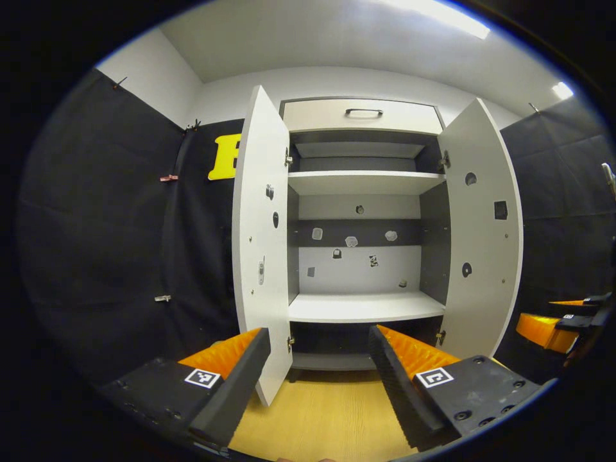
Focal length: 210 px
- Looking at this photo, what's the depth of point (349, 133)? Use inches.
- Roughly 23.5 in
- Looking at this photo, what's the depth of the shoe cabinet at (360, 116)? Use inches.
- Roughly 22.1 in
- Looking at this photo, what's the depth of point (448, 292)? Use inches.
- Roughly 19.8 in
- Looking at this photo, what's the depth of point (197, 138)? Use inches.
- Roughly 45.0 in
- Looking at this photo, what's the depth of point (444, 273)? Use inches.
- Roughly 22.0 in
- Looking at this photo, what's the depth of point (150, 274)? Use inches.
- Roughly 34.1 in
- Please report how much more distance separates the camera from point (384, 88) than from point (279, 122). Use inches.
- Roughly 22.2 in
